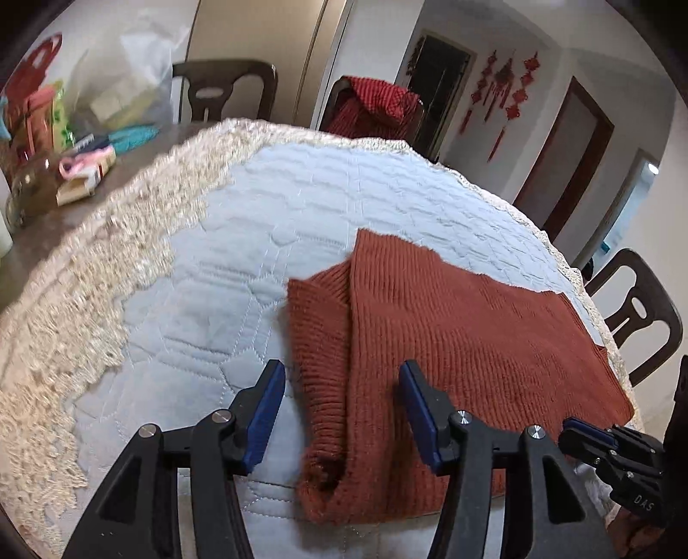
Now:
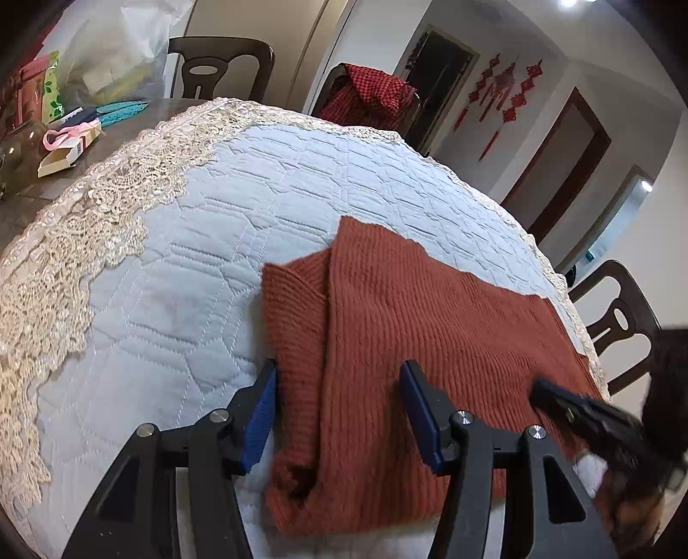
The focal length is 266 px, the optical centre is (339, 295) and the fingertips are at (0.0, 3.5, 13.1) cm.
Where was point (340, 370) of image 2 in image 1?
[364, 372]
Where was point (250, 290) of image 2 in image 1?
[277, 303]
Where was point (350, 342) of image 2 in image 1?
[372, 347]
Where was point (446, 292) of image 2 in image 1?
[462, 294]
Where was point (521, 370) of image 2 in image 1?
[538, 365]
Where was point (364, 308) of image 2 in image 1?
[384, 314]
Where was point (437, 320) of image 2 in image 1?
[454, 322]
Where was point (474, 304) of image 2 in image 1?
[490, 304]
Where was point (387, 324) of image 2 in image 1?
[406, 328]
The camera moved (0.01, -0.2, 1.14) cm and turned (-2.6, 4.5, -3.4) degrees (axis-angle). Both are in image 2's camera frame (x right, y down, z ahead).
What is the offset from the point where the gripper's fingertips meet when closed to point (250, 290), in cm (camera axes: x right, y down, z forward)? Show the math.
In image 1: (277, 303)
Lens distortion: small
Corrected for the turn = (277, 303) rotated by (2.6, -4.5, 3.4) degrees = (255, 287)
Disparity in x = 255 - 250 = 5 px, too small to triangulate
Depth: about 14.5 cm
Right of the camera: about -5.1 cm
Down from the camera: about -0.3 cm
From the fingertips = (right, down, depth) - fingertips = (-5.1, -0.3, 14.5) - (0.0, 3.5, 13.1) = (-5.1, -3.8, 1.4) cm
Between the fingers? no
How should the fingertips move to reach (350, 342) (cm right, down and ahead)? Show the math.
In image 1: (372, 347)
Lens distortion: small
Corrected for the turn = (372, 347) rotated by (2.6, -4.5, 3.4) degrees = (348, 336)
Disparity in y = 336 - 342 = -6 px, too small to triangulate
Depth: about 12.3 cm
Right of the camera = (x - centre x) * depth / focal length = (350 - 339) * 12.3 / 266 = 0.5 cm
Down from the camera = (y - centre y) * depth / focal length = (342 - 295) * 12.3 / 266 = 2.2 cm
From the fingertips = (right, down, depth) - fingertips = (0.5, 2.2, 12.3) - (0.0, 3.5, 13.1) = (0.5, -1.3, -0.8) cm
Between the fingers? maybe
